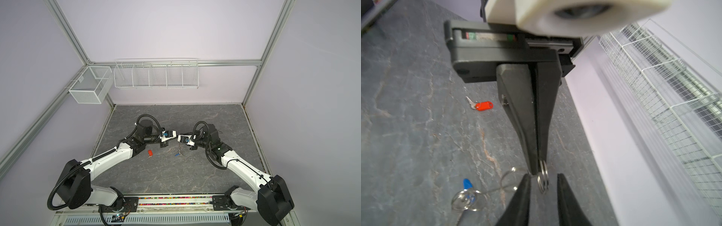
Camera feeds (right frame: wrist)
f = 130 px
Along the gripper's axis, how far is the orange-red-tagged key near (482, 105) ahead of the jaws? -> 25cm
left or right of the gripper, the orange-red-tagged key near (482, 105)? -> left
